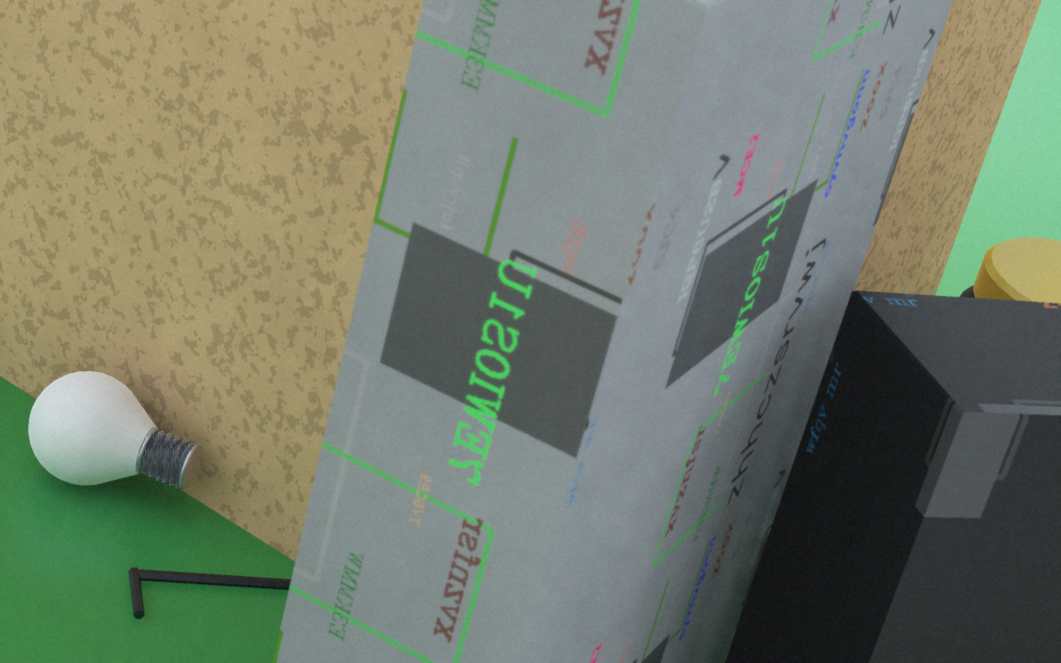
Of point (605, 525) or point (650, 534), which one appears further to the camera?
point (650, 534)

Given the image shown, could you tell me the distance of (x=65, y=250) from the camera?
2.546 feet

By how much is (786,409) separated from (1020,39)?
15.50 inches

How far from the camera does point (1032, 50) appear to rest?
147.5cm

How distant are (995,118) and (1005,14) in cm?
6.6

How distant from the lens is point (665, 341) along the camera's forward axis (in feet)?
1.656

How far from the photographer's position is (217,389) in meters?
0.752

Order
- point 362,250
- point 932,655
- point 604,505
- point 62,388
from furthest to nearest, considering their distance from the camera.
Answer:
1. point 62,388
2. point 362,250
3. point 932,655
4. point 604,505

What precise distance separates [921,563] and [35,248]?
0.351 m

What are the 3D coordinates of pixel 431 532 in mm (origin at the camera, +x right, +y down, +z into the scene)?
(-22, 46, 507)

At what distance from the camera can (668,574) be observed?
597 mm

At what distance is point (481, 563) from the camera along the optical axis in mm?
503

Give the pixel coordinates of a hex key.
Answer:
(195, 579)

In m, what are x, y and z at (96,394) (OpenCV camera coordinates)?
(-0.144, 0.021, 0.745)

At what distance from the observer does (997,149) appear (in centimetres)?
128.8

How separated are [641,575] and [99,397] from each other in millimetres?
246

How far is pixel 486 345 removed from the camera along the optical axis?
1.589ft

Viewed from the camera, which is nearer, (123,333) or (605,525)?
(605,525)
